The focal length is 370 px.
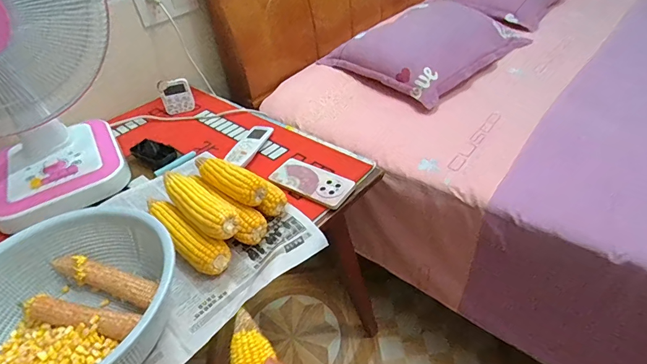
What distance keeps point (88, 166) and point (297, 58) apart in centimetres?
72.4

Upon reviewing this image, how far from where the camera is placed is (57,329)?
49.9cm

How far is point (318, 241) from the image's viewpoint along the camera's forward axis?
2.033 ft

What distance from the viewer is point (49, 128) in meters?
0.806

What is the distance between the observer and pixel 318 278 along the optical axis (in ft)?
4.235

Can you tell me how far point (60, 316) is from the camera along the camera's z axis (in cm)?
49.9

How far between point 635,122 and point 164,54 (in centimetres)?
125.5

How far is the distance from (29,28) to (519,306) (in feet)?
3.564

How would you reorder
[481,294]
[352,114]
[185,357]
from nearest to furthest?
[185,357] → [481,294] → [352,114]

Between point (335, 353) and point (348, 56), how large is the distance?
0.896 meters

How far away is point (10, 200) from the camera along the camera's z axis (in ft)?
2.229

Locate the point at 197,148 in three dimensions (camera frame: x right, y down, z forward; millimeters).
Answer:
(-287, -77, 855)

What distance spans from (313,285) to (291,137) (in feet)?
2.032

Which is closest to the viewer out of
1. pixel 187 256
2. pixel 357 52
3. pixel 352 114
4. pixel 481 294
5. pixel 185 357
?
pixel 185 357

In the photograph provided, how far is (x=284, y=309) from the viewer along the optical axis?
1216mm

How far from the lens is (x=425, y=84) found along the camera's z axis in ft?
3.298

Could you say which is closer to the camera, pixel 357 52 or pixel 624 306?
pixel 624 306

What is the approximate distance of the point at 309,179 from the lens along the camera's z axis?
2.335ft

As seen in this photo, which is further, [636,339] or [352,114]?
[352,114]

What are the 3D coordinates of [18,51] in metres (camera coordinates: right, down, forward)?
(-0.524, -0.225, 0.644)

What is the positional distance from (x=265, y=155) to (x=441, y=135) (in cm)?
43.6

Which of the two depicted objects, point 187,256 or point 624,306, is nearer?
point 187,256

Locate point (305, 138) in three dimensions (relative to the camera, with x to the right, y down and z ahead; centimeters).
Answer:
(-4.1, -9.8, 84.0)
